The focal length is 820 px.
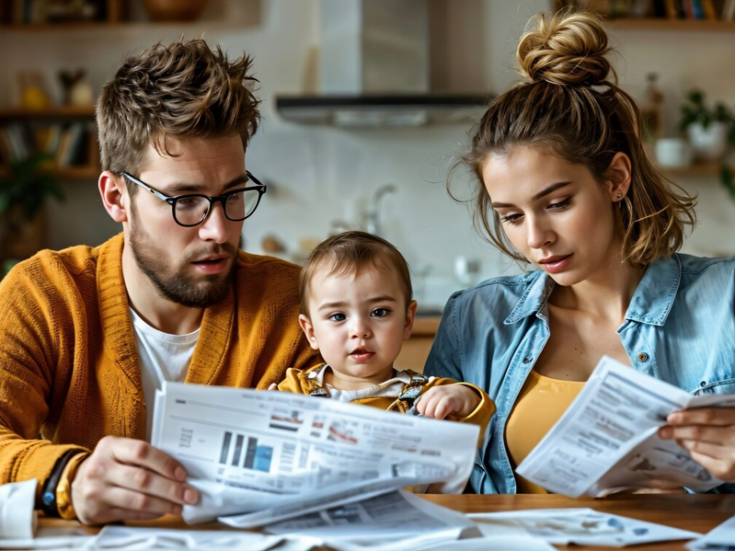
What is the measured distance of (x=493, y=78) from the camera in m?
4.72

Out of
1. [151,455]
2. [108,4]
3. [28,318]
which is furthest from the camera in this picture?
[108,4]

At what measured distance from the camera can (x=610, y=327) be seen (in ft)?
5.61

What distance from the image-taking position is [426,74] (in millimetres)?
4582

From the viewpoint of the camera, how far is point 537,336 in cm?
169

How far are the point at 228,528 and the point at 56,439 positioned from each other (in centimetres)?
63

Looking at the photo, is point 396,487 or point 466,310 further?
point 466,310

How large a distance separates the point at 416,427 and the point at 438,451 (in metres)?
0.05

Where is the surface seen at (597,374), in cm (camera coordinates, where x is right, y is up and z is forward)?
(30, -13, 107)

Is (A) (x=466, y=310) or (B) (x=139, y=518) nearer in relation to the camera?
(B) (x=139, y=518)

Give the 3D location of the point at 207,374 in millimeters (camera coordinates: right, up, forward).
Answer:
(-319, -198, 1626)

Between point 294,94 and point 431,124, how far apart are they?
0.82m

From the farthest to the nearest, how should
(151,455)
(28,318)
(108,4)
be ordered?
(108,4), (28,318), (151,455)

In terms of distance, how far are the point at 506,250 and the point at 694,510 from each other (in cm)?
76

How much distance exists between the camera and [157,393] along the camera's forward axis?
110cm

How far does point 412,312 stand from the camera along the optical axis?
1.68 m

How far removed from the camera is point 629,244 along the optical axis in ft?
5.53

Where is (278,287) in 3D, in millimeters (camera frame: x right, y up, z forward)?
(-192, -26, 1757)

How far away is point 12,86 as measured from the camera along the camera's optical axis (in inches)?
185

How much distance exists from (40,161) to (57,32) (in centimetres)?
89

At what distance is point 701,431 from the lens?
3.78 feet

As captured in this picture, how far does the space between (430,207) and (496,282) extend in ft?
9.88

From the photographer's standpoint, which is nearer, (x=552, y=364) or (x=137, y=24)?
(x=552, y=364)
